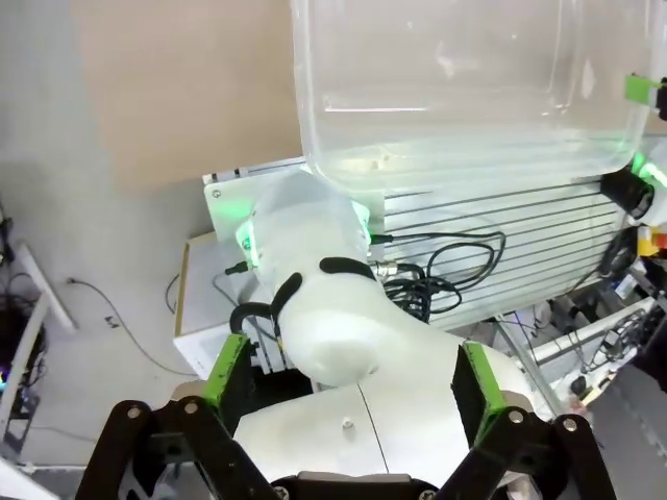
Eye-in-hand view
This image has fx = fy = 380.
1. Give me the range from the camera to pixel x=191, y=284. (Unit: inches)
42.4 in
2. Give me the range from the camera to pixel x=562, y=102. (Unit: inches)
13.6 in
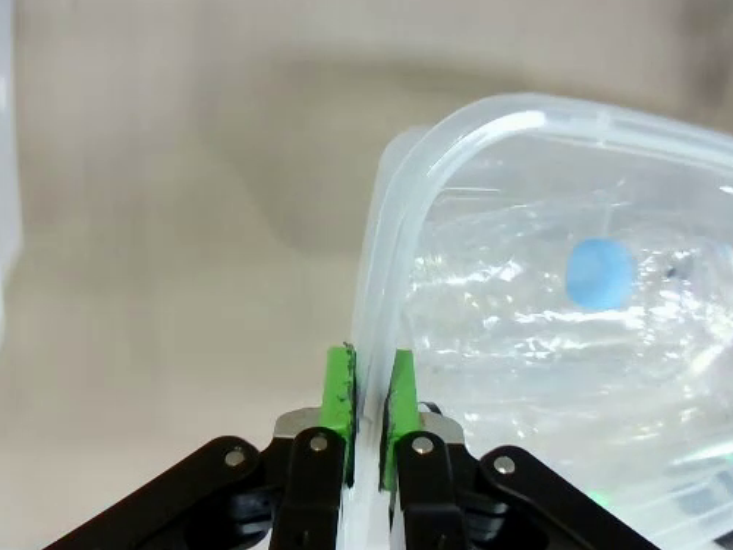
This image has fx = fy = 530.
3. Give me the range from the camera to pixel x=94, y=361. (Unit: inches)
12.4 in
4. Give me the range from the camera to pixel x=488, y=30. (Unit: inches)
11.7 in
